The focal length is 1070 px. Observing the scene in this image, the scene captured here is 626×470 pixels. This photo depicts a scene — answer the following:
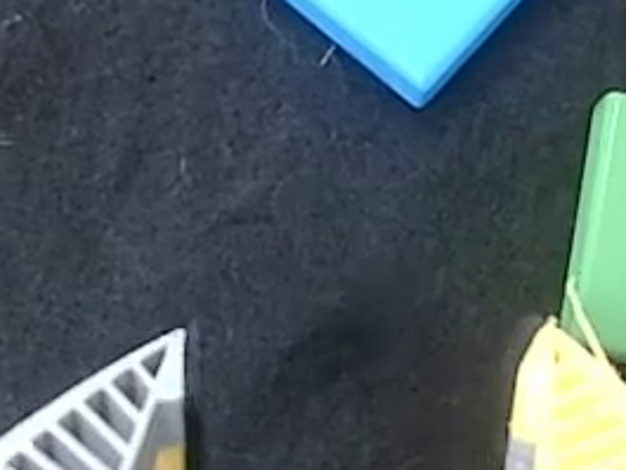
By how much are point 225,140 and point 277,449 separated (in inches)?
1.77

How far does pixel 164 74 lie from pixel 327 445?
0.059 m

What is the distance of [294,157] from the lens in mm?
156

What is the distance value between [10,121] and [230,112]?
0.033m

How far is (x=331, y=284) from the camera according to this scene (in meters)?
0.153

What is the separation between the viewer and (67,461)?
0.351ft

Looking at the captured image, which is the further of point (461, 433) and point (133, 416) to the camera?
point (461, 433)

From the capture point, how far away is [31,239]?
0.155 metres

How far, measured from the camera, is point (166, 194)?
0.510 feet

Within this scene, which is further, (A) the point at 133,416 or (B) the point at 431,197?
(B) the point at 431,197

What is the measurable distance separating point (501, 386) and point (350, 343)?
0.021 meters

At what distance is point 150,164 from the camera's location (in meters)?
0.156

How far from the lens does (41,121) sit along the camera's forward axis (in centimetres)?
15.8

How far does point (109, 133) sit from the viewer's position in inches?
6.19

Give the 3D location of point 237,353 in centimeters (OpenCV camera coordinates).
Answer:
(-1.1, 1.7, 15.2)

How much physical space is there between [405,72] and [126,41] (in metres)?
0.043

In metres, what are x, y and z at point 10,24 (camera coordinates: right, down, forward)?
(-0.046, -0.032, 0.160)

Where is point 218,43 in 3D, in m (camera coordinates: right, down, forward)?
(-0.014, -0.029, 0.159)

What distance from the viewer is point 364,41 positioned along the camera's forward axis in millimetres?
152
